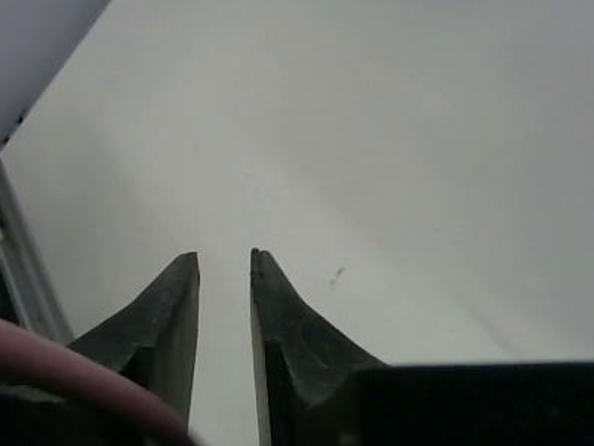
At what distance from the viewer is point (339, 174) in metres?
0.359

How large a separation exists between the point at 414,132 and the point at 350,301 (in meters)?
0.103

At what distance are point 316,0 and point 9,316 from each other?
1.217ft

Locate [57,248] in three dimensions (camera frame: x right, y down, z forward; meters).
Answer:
(-0.212, 0.023, 0.503)

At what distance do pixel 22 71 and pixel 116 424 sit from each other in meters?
0.693

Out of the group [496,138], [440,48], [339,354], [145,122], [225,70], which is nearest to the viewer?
[339,354]

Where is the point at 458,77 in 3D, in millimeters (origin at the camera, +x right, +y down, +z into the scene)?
(91, -82, 336)

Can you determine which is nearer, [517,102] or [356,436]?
[356,436]

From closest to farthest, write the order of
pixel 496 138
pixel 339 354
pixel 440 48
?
pixel 339 354
pixel 496 138
pixel 440 48

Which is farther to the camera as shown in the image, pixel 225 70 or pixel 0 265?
pixel 0 265

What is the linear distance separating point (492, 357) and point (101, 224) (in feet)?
1.073

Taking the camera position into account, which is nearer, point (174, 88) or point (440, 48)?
point (440, 48)

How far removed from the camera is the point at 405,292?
1.023 feet

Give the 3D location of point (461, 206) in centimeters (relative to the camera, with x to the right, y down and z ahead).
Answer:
(8.4, -0.9, 31.0)

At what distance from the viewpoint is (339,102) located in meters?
0.378

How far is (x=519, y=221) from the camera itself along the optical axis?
0.292 m

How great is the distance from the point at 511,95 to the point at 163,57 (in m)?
0.312

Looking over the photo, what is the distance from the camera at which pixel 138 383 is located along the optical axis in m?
0.073

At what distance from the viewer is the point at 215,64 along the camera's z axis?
0.463 meters

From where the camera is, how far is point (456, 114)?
0.329 metres

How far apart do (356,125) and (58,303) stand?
289 millimetres

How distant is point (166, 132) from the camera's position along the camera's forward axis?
47.0 centimetres

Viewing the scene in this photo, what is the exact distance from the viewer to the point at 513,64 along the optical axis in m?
0.319
